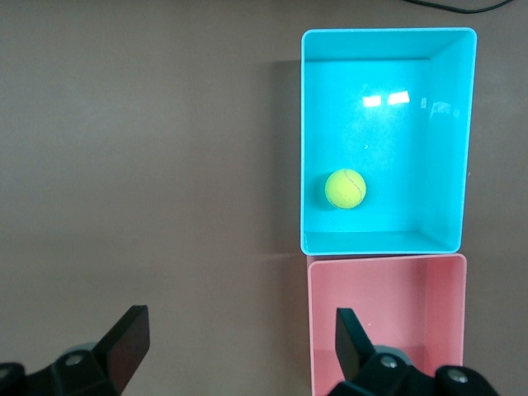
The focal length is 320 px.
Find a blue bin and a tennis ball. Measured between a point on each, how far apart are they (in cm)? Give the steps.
Blue bin: pixel (388, 92), depth: about 54.3 cm
Tennis ball: pixel (345, 189), depth: about 50.2 cm
Difference in the image plane: about 18.6 cm
Depth difference = 54.3 - 50.2 = 4.1 cm
Distance = sqrt(difference in the image plane^2 + depth difference^2) = sqrt(18.6^2 + 4.1^2) = 19.0 cm
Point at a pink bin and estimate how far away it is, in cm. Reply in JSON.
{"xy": [407, 299], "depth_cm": 59.0}
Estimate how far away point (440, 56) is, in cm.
50.8
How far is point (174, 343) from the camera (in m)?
0.608
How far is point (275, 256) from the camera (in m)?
0.583
